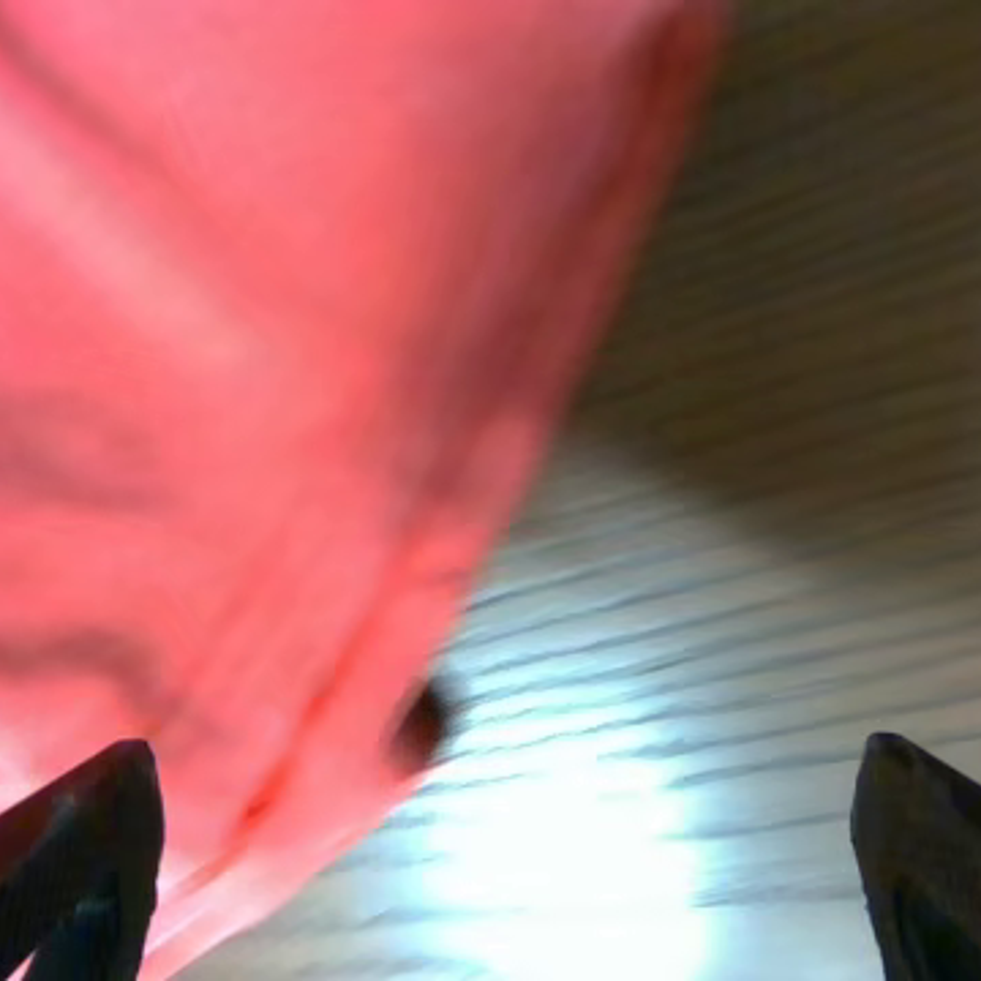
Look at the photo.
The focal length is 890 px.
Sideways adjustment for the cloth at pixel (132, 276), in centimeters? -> 6.4 to the left
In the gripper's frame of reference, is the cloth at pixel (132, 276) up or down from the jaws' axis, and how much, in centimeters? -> 4.1 up
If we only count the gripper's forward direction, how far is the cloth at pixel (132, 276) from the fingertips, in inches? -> 3.1
